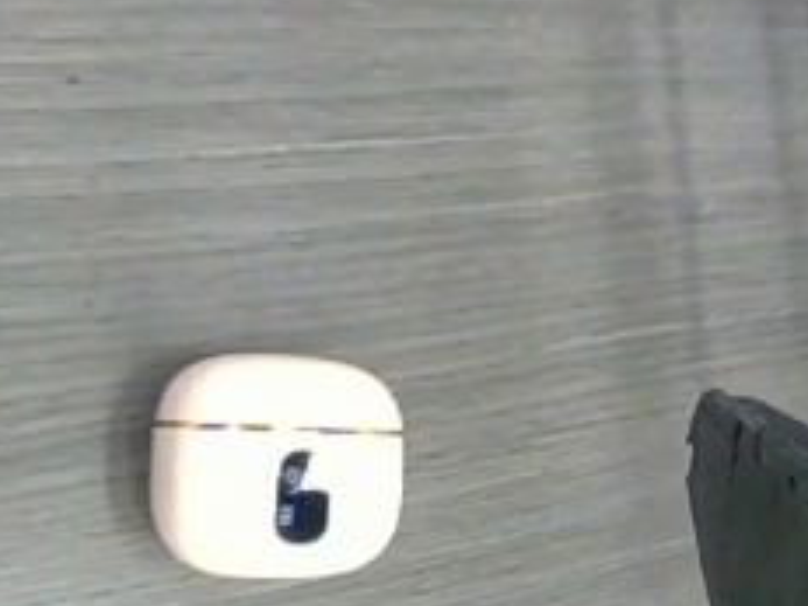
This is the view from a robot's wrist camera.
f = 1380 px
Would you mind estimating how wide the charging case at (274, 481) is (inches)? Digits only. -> 2.1
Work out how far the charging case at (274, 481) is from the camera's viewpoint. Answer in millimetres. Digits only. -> 269
